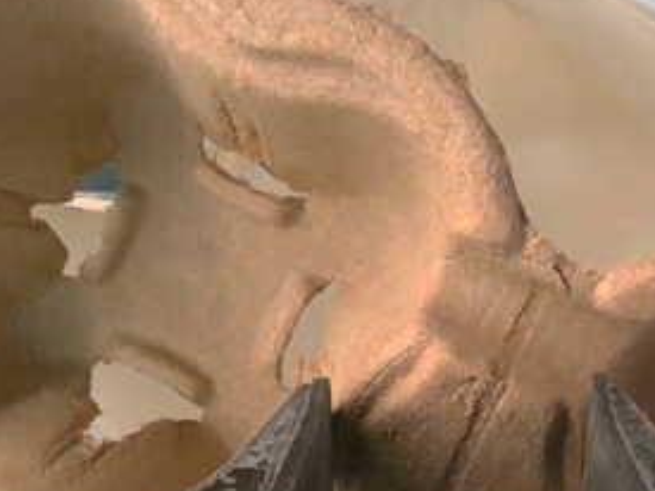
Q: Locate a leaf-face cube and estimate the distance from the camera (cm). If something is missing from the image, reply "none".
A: none
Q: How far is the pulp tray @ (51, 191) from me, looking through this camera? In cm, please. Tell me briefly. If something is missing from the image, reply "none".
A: The pulp tray @ (51, 191) has a depth from the camera of 18.0 centimeters.
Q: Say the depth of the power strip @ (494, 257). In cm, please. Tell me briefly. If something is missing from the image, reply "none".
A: none
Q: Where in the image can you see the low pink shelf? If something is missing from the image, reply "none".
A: none
